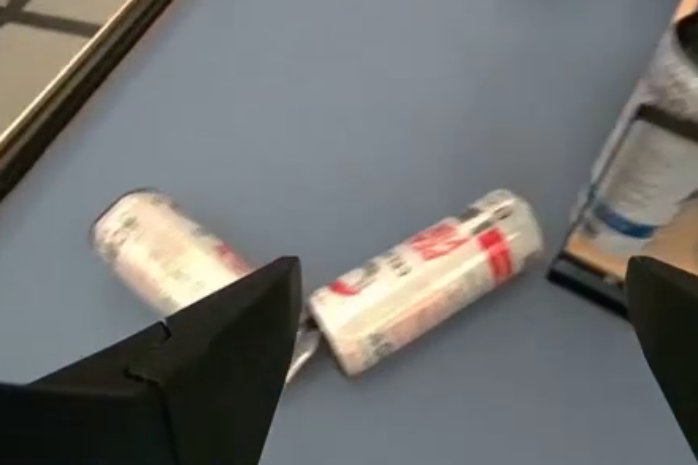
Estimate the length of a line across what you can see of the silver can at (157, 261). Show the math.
Physical span ≈ 5.5 cm
Edge pixels: (131, 288), (195, 224)
Span in the image = √((195 − 131)² + (288 − 224)²) = 91 px
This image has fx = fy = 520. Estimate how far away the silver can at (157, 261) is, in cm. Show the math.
Distance from the camera = focal length × physical span ÷ span in the image = 520 × 5.5 ÷ 91 = 31.4 cm
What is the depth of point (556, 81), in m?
0.496
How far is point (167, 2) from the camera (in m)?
0.538
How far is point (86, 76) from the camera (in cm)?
45.7
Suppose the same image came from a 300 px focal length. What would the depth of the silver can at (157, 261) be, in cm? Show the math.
Distance from the camera = focal length × physical span ÷ span in the image = 300 × 5.5 ÷ 91 = 18.1 cm
